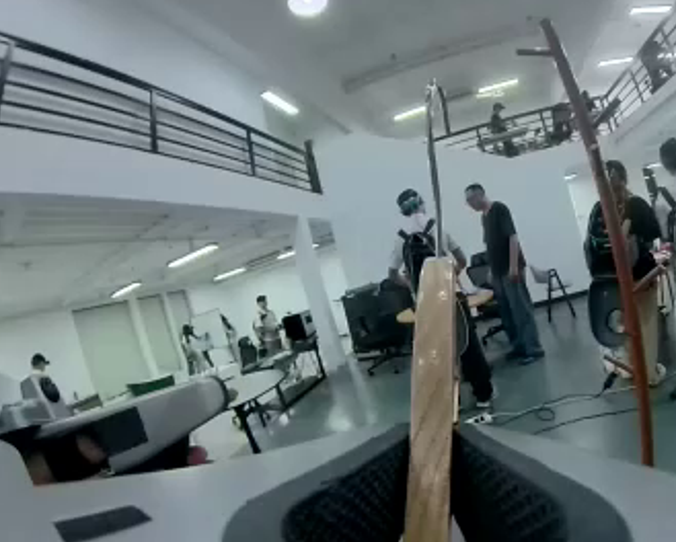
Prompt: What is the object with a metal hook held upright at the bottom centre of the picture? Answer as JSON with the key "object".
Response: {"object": "wooden hanger"}

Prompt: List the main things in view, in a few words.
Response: people, chairs, desks, railings, ceiling lights, hanger, pole

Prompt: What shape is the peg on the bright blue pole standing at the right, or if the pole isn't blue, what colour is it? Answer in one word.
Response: Brown

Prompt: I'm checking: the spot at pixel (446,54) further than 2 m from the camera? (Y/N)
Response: Y.

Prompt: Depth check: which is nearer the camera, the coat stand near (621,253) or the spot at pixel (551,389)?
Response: The coat stand near (621,253).

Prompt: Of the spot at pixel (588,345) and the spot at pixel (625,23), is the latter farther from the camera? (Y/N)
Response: Y.

